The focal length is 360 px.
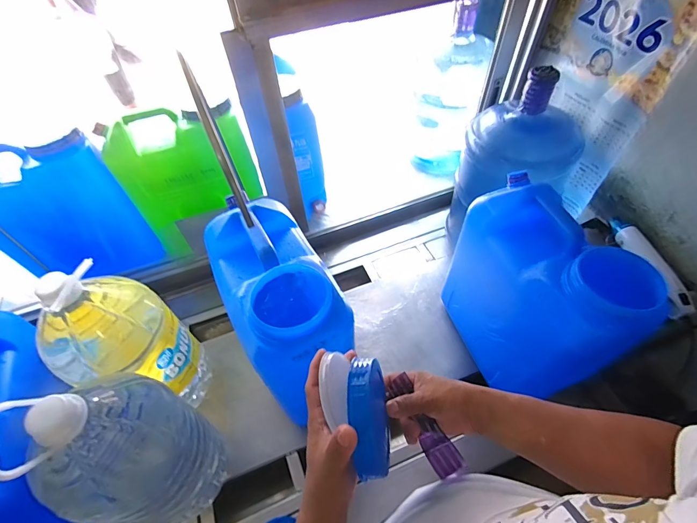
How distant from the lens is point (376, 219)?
47.02 inches

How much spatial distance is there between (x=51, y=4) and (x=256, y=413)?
246.4 centimetres

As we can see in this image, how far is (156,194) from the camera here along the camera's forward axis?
3.025 feet

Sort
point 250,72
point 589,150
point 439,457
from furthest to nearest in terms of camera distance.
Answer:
point 589,150
point 250,72
point 439,457

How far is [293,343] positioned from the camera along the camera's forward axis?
0.504 metres

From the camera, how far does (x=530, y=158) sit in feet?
2.646

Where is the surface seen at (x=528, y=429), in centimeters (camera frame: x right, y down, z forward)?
(20.6, 19.3, 41.0)

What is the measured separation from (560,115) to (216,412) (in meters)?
1.043

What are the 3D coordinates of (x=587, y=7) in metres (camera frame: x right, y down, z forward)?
(0.507, -0.539, 0.758)

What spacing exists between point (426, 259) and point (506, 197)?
1.568ft

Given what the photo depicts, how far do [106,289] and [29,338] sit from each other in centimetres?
13.7

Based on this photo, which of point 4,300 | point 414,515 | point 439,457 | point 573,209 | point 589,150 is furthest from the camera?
point 4,300

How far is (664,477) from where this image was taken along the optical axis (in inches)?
13.44

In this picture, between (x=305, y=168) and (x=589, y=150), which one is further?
(x=305, y=168)

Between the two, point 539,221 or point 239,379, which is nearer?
point 539,221

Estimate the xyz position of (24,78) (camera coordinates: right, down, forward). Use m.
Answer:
(-1.747, -0.987, 1.928)

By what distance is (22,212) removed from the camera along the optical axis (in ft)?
2.787

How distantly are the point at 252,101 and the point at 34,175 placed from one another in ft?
1.855

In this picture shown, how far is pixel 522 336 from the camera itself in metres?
0.642

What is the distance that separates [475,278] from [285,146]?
1.729ft

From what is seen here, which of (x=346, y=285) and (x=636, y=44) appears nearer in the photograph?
(x=636, y=44)

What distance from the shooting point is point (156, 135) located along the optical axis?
2.820ft

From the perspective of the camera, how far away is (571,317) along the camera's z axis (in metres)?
0.531
